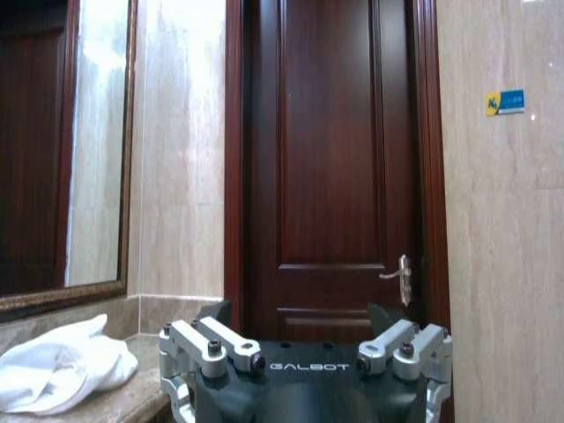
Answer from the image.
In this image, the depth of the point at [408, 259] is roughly 1092 mm.
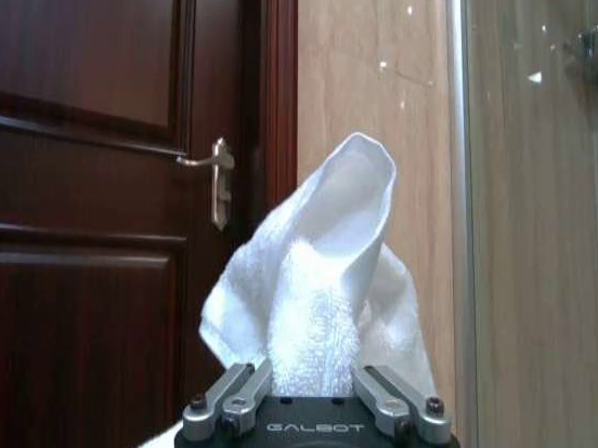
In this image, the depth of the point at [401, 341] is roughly 231 mm.
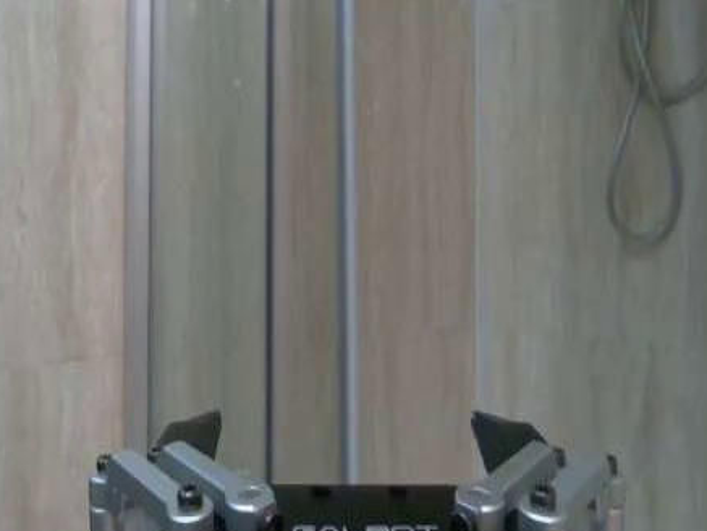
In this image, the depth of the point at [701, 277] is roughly 962 mm.
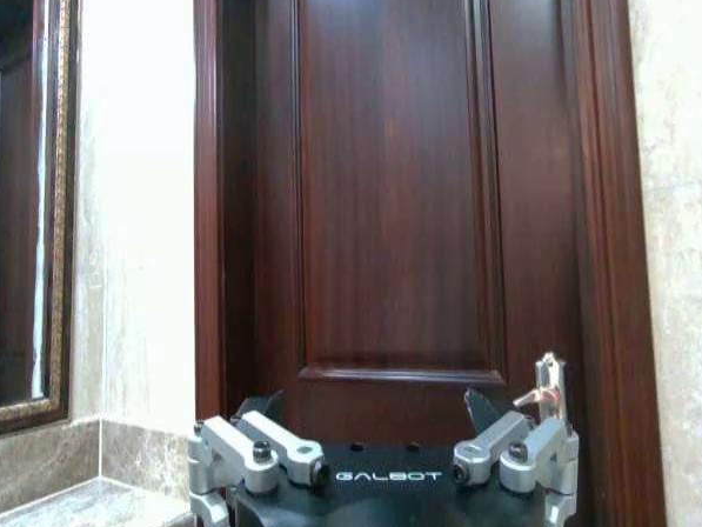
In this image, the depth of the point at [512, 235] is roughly 639 mm.
